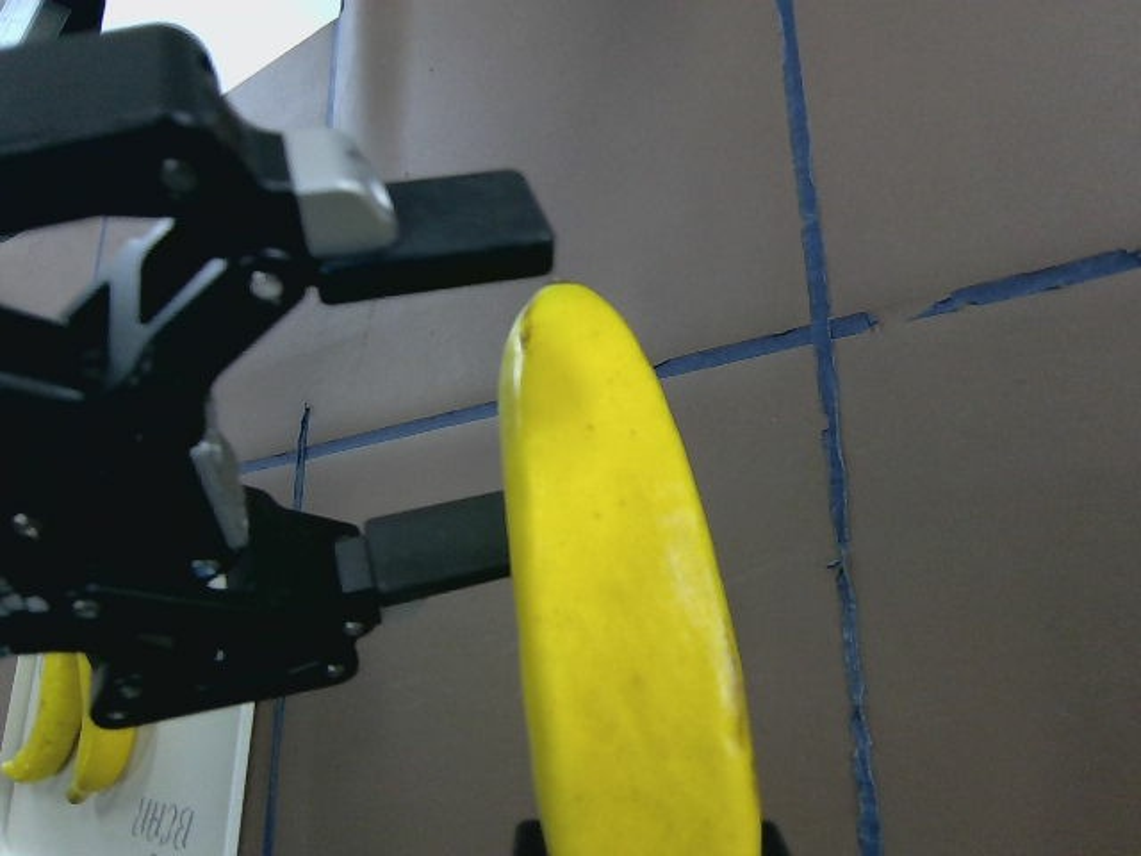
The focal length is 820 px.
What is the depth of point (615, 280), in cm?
47.9
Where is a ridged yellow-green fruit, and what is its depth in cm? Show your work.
Position in the image: (628, 646)
Opposite edges: (514, 589), (715, 562)
Size in pixels = sqrt((715 - 514)^2 + (589 - 562)^2) = 203 px
Real size ≈ 3.4 cm
Distance from the camera = focal length * real size / size in pixels = 820 * 3.4 / 203 = 13.7 cm
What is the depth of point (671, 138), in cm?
47.8
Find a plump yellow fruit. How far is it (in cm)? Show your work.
Position in the image: (104, 748)
Opposite edges: (83, 728), (135, 730)
Size in pixels = sqrt((135 - 83)^2 + (730 - 728)^2) = 52 px
Real size ≈ 3.9 cm
Distance from the camera = focal length * real size / size in pixels = 820 * 3.9 / 52 = 61.5 cm
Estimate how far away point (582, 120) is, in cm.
52.3
